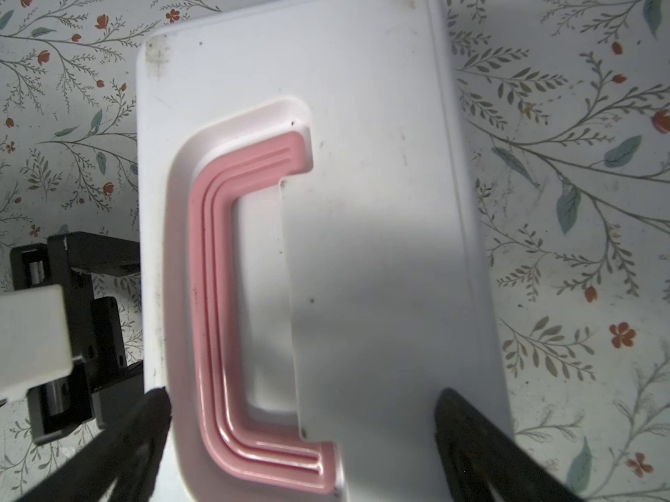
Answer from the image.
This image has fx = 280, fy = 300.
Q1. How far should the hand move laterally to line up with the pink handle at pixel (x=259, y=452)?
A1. 15 mm left.

